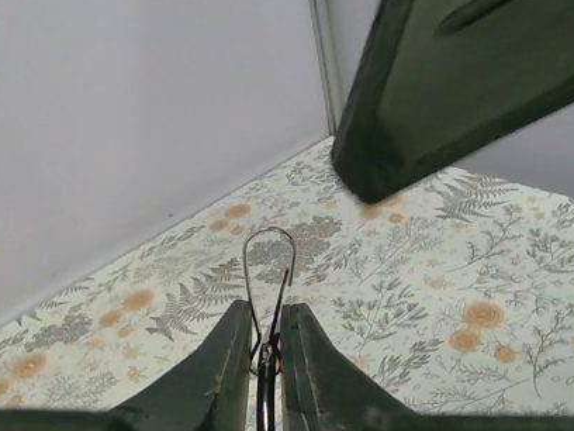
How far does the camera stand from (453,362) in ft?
1.66

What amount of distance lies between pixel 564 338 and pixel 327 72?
24.52 inches

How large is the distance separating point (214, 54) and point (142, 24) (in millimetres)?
121

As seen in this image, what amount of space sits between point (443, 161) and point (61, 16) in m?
0.68

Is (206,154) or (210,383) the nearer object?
(210,383)

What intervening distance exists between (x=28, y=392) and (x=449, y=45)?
615 millimetres

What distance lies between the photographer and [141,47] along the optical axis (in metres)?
0.75

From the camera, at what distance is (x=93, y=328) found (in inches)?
25.84

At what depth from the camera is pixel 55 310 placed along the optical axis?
27.74 inches

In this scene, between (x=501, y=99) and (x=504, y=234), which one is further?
(x=504, y=234)

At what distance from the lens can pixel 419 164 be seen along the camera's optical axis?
0.11 meters

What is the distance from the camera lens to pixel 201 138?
85.5cm

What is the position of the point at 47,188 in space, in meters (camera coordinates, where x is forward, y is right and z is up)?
(0.720, -0.318, 0.036)

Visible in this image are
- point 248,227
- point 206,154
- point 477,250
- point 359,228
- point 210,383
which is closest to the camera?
point 210,383

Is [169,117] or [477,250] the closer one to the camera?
[477,250]

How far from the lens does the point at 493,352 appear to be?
507 millimetres

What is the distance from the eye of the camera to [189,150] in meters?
0.85

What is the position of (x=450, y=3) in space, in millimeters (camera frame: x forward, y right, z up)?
(104, 30, 39)

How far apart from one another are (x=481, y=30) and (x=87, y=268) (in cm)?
76.6

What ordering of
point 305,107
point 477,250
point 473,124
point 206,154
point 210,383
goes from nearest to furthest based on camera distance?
1. point 210,383
2. point 473,124
3. point 477,250
4. point 206,154
5. point 305,107

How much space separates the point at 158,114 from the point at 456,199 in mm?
434

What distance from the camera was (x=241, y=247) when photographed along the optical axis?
74.4cm

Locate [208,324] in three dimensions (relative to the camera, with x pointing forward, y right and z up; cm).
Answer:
(61.9, -8.9, -12.5)
